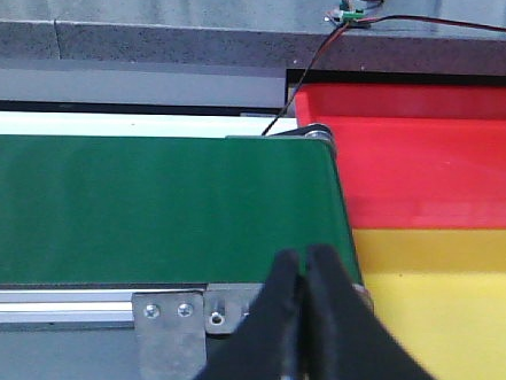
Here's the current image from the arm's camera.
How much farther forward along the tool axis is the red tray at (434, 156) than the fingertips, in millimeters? 392
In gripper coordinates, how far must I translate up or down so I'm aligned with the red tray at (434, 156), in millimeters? 131 down
